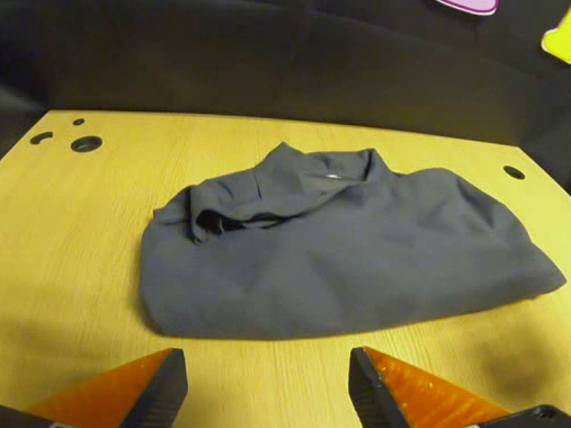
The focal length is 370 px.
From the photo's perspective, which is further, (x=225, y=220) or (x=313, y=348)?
(x=225, y=220)

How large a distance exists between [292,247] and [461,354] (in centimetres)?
22.2

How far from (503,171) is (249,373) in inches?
26.38

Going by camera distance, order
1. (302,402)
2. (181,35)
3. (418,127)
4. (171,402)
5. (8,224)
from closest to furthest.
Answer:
(171,402)
(302,402)
(8,224)
(181,35)
(418,127)

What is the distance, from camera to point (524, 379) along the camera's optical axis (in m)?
0.290

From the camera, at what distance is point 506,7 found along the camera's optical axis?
448 mm

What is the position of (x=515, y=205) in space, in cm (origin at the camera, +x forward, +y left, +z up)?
(57.2, -42.6, 1.2)

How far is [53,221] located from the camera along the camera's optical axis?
37.3cm

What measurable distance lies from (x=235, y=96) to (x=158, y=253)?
358 mm

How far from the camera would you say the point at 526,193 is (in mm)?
614

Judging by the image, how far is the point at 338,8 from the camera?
45.4 cm

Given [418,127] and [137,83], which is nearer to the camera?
[137,83]

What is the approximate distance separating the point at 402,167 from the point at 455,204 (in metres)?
0.133

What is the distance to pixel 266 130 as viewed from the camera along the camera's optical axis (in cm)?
61.2

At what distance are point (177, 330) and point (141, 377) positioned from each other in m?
0.193

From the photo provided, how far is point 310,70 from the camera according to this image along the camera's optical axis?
0.551m

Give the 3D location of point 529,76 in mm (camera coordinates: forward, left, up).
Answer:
(577, -518, 318)

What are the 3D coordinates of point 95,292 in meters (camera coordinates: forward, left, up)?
(0.311, 0.185, -0.089)

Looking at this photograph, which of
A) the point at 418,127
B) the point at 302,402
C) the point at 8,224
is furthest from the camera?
the point at 418,127

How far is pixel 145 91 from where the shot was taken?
0.547m

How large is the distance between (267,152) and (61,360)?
1.435 ft

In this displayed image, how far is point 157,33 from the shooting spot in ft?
1.484

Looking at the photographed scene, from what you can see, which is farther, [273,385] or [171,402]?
[273,385]
